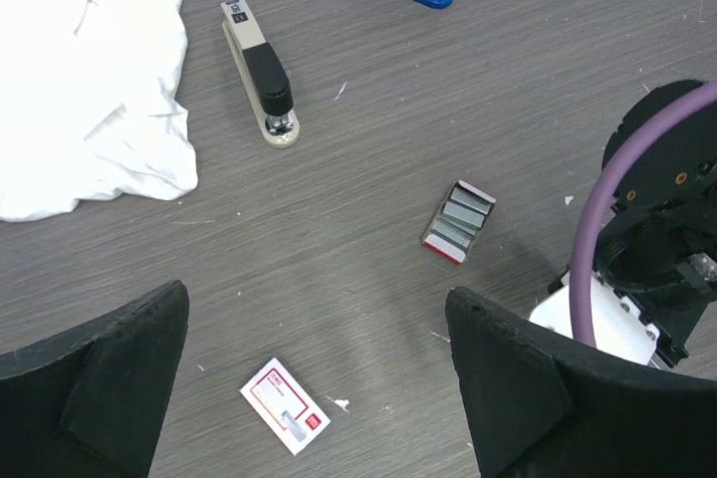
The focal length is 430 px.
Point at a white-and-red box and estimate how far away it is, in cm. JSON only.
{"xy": [273, 392], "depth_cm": 34.5}
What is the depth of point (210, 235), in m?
0.39
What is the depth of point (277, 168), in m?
0.41
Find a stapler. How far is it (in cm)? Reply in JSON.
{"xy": [264, 79], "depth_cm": 35.2}
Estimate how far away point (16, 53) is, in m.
0.39
